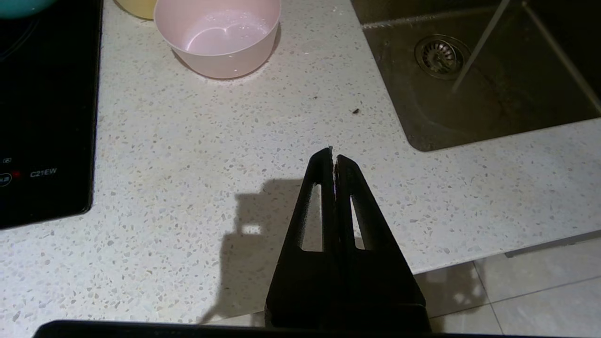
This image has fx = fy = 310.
* **point (250,54) distance from viewpoint:** 12 inches.
* **point (514,148) depth from viewpoint:** 11 inches.
* **nearer item, point (188,115) vs point (190,275):** Point (190,275).
